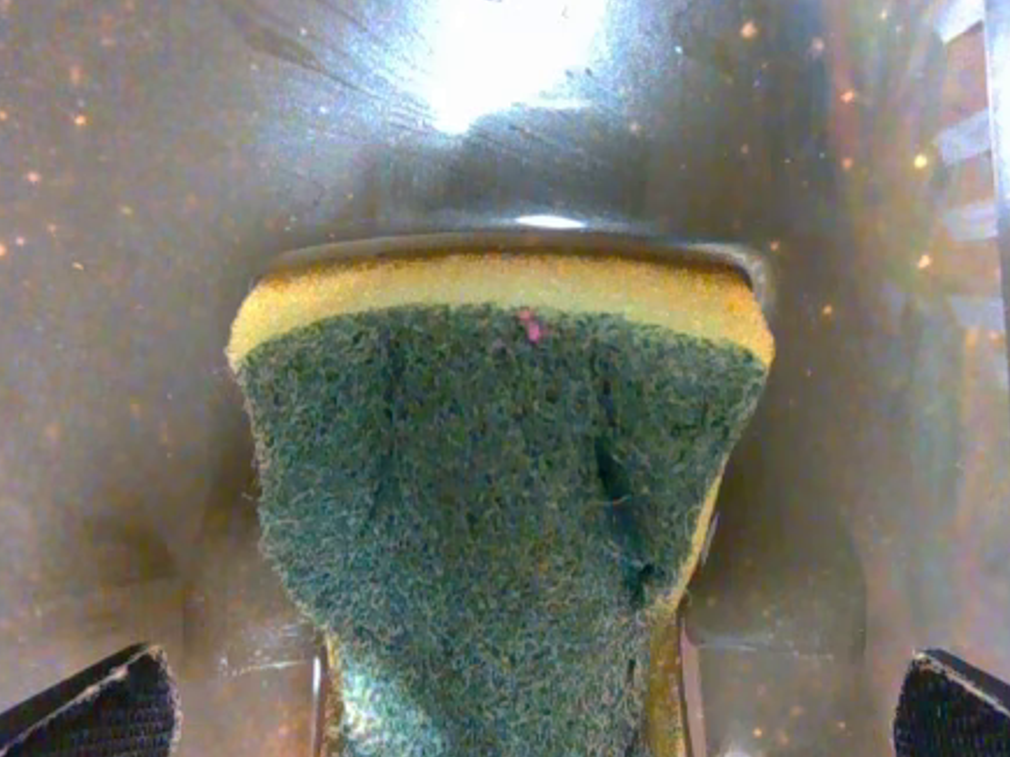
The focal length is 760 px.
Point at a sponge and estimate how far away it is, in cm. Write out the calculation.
Pixel: (500, 398)
Edges: (262, 542), (701, 539)
Size in the image = √((701 − 262)² + (542 − 539)²) = 439 px
True size ≈ 5.0 cm
Distance from the camera = focal length × true size ÷ size in the image = 760 × 5.0 ÷ 439 = 8.7 cm
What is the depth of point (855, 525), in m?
0.101
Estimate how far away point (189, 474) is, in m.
0.097
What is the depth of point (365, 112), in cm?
8.6
